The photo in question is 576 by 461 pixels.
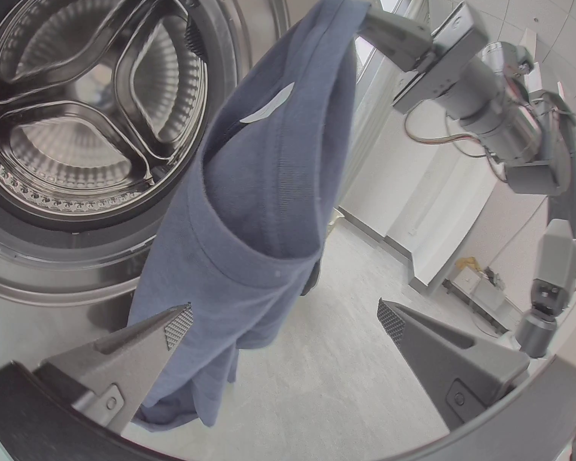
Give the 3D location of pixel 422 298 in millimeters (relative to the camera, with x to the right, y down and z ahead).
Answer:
(1121, 595, 1435)

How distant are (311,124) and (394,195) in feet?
7.823

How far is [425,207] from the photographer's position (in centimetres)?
207.5

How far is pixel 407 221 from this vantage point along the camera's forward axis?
2.223m

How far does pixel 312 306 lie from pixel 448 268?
138.7 centimetres

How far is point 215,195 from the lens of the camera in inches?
4.23

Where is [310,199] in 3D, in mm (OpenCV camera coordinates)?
(11, -15, 93)

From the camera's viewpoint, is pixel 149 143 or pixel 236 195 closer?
pixel 236 195

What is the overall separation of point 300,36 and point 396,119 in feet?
8.054

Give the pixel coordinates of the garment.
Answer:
(259,220)

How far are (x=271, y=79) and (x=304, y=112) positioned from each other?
2.01 inches

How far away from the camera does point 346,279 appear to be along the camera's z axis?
1.145 m

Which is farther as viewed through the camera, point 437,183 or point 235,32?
point 437,183

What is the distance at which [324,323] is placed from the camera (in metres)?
0.743

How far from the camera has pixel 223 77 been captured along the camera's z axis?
161 millimetres

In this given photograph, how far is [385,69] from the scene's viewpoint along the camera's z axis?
52.67 inches

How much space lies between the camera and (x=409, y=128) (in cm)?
185.1

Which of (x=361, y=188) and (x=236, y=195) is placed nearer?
(x=236, y=195)
